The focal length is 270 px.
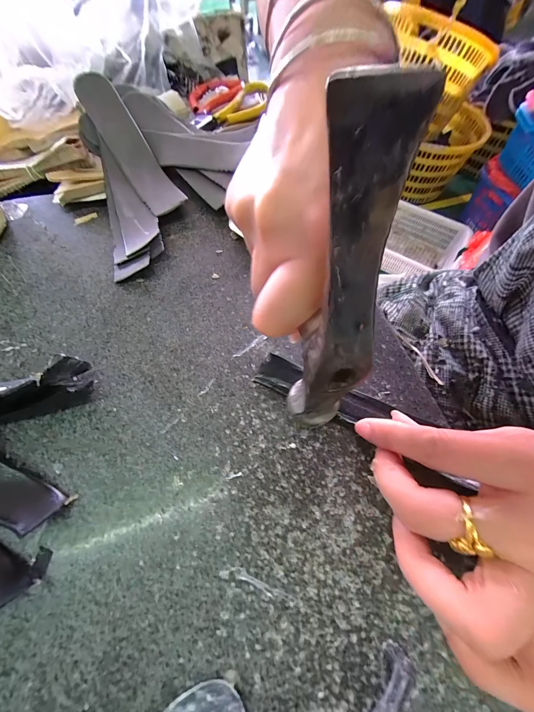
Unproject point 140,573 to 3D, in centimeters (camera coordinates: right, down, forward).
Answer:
(-6.2, 10.6, 13.4)

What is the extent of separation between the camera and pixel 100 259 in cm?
23.2

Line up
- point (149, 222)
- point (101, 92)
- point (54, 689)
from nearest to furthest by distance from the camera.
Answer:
1. point (54, 689)
2. point (149, 222)
3. point (101, 92)

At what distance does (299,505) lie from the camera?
14.8 centimetres

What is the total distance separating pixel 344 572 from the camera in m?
0.135

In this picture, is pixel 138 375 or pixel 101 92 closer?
pixel 138 375

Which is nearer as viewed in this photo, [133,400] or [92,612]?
[92,612]

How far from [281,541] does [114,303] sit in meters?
0.197

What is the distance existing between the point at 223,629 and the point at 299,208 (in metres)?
0.183

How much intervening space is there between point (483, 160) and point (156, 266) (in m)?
2.085

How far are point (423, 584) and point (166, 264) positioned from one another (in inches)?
9.79

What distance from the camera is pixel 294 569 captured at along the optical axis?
135 mm

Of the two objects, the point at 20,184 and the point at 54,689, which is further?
the point at 20,184

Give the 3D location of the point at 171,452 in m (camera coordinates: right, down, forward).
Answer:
(-0.056, 0.056, 0.159)

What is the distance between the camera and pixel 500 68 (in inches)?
57.01

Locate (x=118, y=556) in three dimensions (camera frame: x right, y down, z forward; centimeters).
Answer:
(-7.4, 10.0, 13.7)

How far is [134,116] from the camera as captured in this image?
0.927 feet

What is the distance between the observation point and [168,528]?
142mm

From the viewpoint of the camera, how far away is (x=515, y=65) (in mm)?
1334

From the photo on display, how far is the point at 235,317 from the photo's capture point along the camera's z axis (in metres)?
0.204

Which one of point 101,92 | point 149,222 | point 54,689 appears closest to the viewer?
point 54,689

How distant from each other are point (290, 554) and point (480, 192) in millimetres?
1810

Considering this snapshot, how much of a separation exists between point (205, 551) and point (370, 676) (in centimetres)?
8.8
